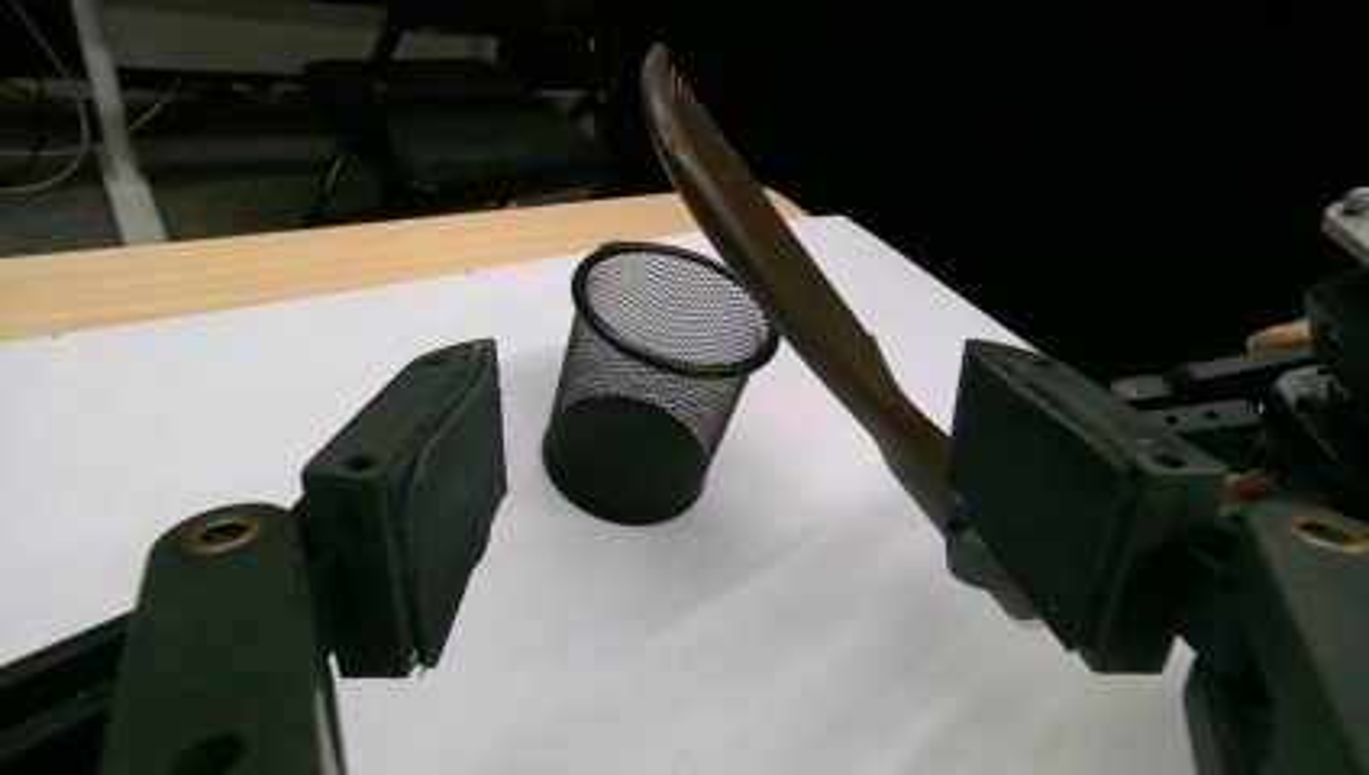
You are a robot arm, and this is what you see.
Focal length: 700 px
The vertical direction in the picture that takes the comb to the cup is down.
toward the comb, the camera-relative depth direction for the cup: closer
